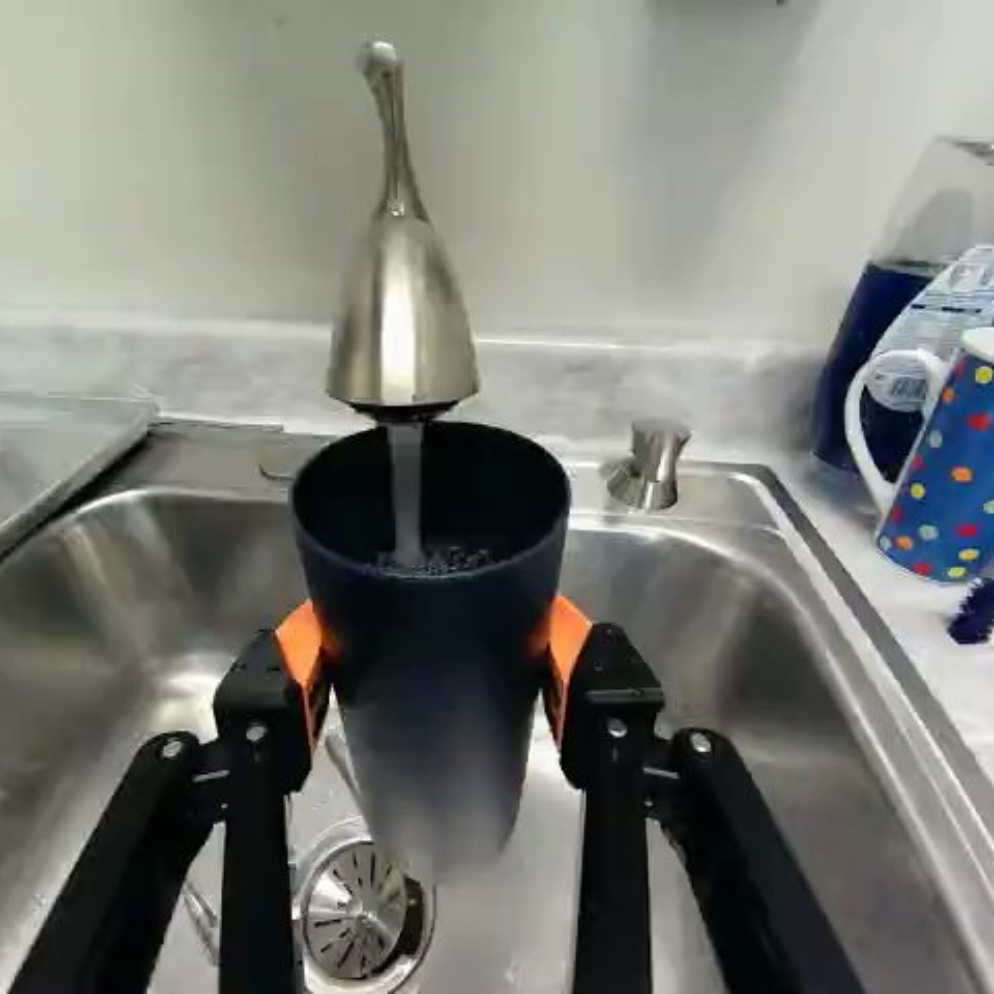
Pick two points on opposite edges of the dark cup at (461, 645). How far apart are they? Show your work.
Physical span ~ 15.0 cm
Edge pixels: (422, 467), (505, 841)
Span in the image = sqrt((505 - 422)**2 + (841 - 467)**2) = 383 px
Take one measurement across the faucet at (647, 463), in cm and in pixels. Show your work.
Physical span ~ 6.9 cm
Edge pixels: (637, 508), (657, 419)
Span in the image = sqrt((657 - 637)**2 + (508 - 419)**2) = 91 px
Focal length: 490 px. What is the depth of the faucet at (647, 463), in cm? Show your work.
Depth = focal length * physical span / span in the image = 490 * 6.9 / 91 = 37.2 cm
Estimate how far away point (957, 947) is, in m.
0.187
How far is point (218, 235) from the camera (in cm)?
42.5
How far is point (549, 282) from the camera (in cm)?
41.7
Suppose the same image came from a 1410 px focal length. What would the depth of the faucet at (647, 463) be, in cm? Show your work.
Depth = focal length * physical span / span in the image = 1410 * 6.9 / 91 = 106.9 cm
